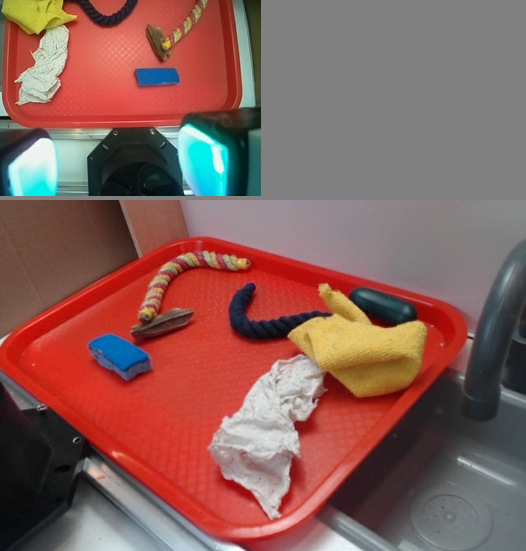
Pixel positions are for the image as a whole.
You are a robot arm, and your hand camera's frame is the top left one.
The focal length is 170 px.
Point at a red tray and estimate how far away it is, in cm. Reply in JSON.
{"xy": [116, 106], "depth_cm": 29.4}
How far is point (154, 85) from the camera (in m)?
0.30
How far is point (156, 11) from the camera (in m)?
0.31
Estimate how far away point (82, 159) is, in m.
0.29
